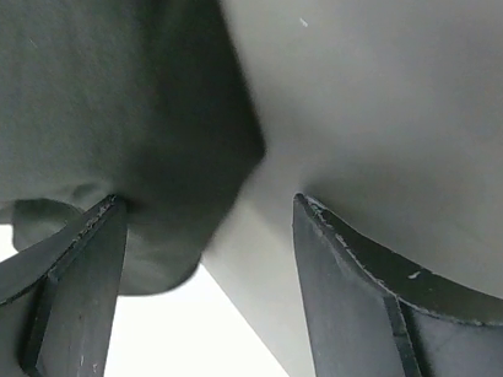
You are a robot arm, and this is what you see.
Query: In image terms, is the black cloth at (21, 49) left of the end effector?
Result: yes
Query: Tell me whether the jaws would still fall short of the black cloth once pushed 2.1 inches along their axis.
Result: no
